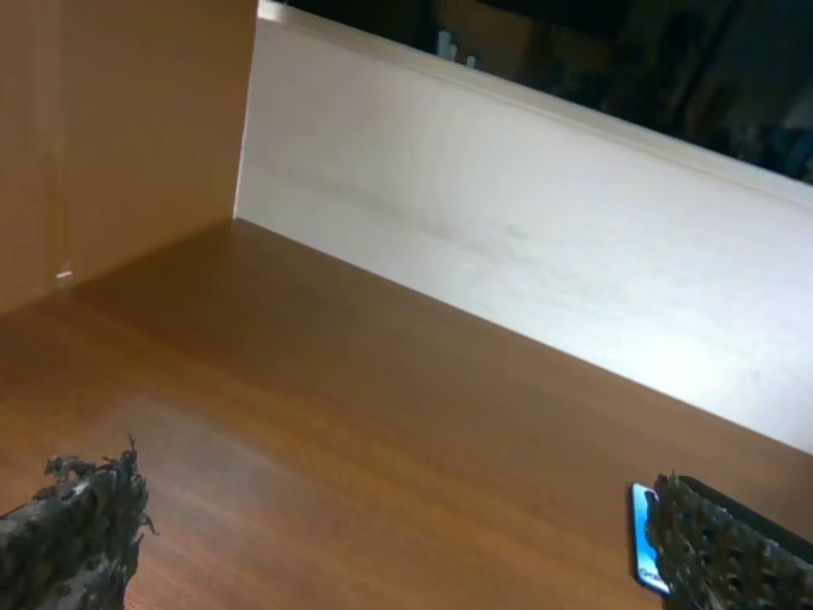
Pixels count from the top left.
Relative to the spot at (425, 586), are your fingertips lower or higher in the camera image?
In the camera image, the fingertips appear higher than the spot at (425, 586).
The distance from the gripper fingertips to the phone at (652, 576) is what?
About 0.04 metres straight-line.
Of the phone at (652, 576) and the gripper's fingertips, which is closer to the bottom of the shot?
The phone at (652, 576) is closer to the bottom edge than the gripper's fingertips.
